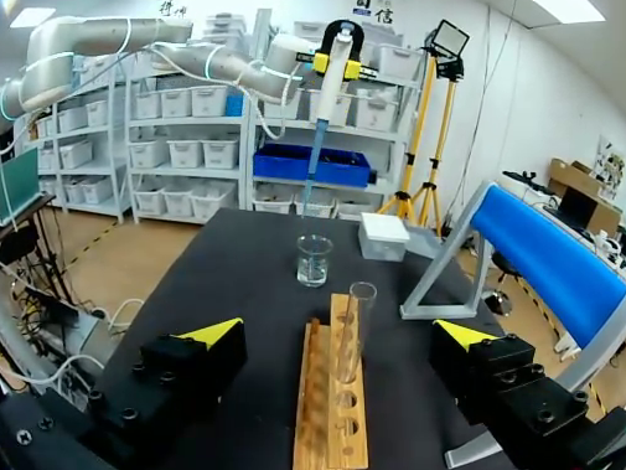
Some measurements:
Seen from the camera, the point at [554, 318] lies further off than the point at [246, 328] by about 97 cm.
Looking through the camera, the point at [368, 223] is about 63 cm away.
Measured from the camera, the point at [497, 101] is 189 cm away.
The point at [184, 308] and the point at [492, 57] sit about 301 cm from each other.
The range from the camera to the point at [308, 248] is 50 cm.
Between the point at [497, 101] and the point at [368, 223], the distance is 250 cm.
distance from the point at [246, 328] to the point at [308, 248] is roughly 19 cm
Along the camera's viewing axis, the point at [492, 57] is 168 cm out.
